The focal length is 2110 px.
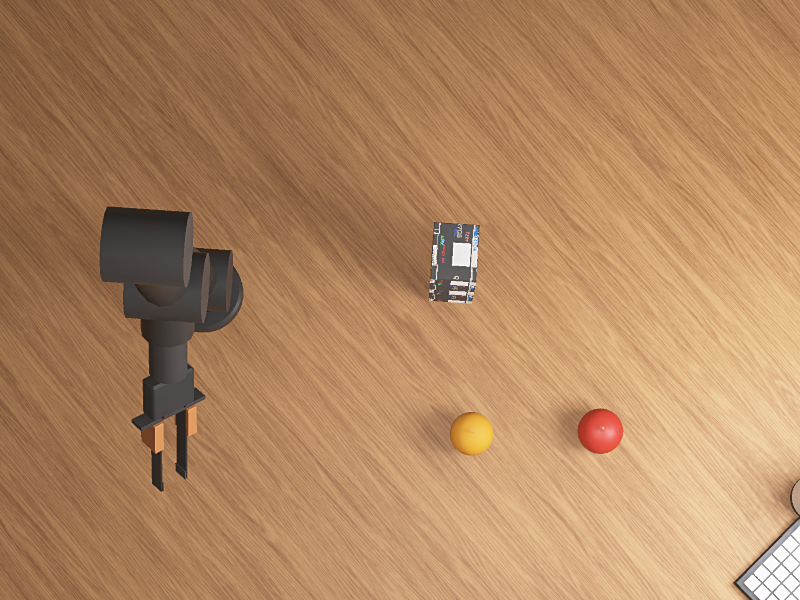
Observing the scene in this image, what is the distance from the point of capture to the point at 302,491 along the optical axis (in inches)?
116.42

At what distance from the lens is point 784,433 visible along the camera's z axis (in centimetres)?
297.0

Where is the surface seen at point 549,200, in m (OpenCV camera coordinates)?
(0.214, -0.143, 3.024)

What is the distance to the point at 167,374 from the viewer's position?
2587 millimetres

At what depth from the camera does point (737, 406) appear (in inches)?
117.18

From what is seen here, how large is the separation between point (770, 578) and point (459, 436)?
47.4 centimetres

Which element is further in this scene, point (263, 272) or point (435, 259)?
point (263, 272)

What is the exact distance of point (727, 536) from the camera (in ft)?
9.669

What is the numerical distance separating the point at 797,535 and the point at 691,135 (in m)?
0.590

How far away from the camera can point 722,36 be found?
306.3cm

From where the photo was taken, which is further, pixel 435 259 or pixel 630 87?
pixel 630 87

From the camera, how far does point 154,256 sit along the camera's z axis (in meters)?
2.313

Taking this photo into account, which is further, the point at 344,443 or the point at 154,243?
the point at 344,443

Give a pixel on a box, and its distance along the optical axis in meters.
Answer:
(454,262), 2.818 meters

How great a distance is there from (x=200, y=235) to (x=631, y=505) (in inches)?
28.38

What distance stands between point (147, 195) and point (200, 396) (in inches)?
18.05

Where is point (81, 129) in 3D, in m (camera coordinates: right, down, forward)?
(-0.459, -0.246, 3.041)

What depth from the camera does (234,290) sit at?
2967mm
